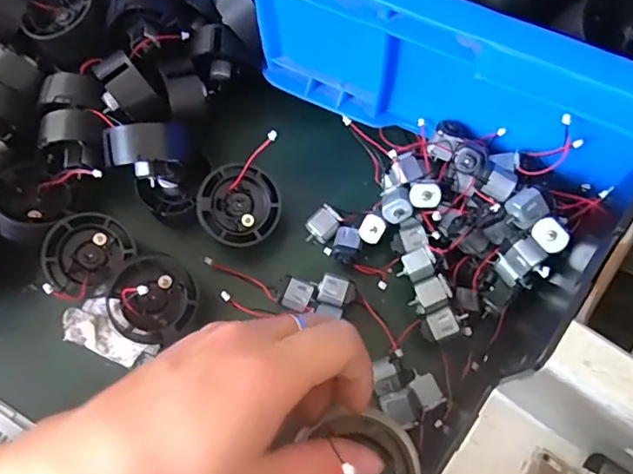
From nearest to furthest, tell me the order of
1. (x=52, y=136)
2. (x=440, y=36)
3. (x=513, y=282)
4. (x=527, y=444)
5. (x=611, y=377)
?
(x=611, y=377) < (x=527, y=444) < (x=440, y=36) < (x=513, y=282) < (x=52, y=136)

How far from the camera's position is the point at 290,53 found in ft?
1.21

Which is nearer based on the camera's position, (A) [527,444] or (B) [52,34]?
(A) [527,444]

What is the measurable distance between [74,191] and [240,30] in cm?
15.8

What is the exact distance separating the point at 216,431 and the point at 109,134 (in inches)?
7.97

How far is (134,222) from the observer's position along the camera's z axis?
0.39 m

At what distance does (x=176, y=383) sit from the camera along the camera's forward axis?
0.670 ft

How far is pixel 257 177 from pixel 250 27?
0.348ft

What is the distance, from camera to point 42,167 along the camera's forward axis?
36.5 cm

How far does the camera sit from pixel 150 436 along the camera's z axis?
191 millimetres

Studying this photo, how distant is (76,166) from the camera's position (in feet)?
1.17

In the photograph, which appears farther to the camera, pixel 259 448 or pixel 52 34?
pixel 52 34

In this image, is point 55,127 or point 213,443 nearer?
point 213,443

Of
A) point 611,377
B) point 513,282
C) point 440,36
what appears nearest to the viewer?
point 611,377

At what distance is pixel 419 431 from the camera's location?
0.998 ft

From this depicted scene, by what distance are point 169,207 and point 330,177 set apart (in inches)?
4.58

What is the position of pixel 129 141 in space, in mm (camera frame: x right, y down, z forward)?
(-112, -57, 320)

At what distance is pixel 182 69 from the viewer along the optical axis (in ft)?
1.15

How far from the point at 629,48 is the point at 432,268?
0.15m

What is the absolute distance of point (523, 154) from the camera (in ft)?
1.05

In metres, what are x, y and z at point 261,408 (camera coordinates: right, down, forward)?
(-0.021, 0.064, 0.202)

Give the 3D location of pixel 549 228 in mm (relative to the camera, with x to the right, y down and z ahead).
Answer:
(127, -5, 289)

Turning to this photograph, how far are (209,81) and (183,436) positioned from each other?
25.8 centimetres
